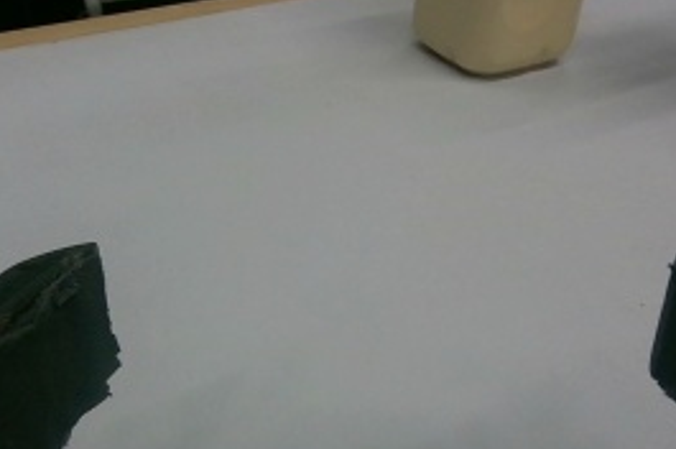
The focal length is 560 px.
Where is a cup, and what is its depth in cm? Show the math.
Pixel: (506, 1)
Edge pixels: (414, 8), (580, 8)
Apparent span = 580 - 414 = 166 px
Real span ≈ 9.8 cm
Distance from the camera = focal length * real span / apparent span = 560 * 9.8 / 166 = 33.1 cm
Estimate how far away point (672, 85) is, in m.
0.334
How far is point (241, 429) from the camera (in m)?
0.161
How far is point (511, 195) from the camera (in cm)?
24.9
